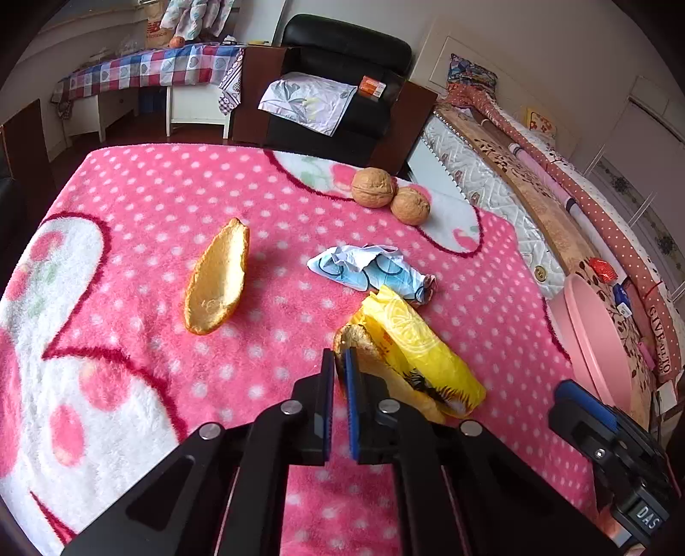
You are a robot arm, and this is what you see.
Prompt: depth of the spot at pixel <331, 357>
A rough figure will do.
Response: Roughly 4 in

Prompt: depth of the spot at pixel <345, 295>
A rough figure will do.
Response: Roughly 6 in

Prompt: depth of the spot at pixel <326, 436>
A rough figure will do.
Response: Roughly 3 in

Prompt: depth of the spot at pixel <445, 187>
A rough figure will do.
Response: Roughly 38 in

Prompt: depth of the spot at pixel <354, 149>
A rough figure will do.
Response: Roughly 46 in

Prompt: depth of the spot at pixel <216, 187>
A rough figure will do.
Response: Roughly 7 in

